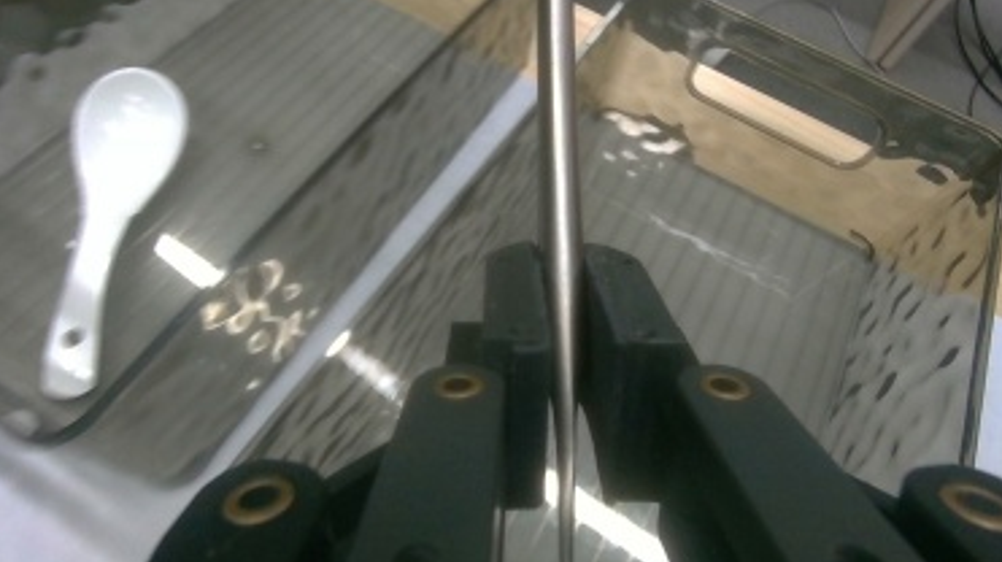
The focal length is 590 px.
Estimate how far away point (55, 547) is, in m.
0.182
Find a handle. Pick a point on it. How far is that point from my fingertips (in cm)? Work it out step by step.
Where the fingertips would meet: pixel (553, 286), depth: about 11.2 cm
Handle: pixel (76, 325), depth: about 20.1 cm
Ahead = object depth - fingertip depth = 20.1 - 11.2 = 8.9 cm
Right of the fingertips: about -15.7 cm
Down from the fingertips: about 1.9 cm
Distance = sqrt(ahead^2 + right^2 + down^2) = sqrt(8.9^2 + (-15.7)^2 + 1.9^2) = 18.1 cm
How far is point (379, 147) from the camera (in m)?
0.201
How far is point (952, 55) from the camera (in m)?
1.390
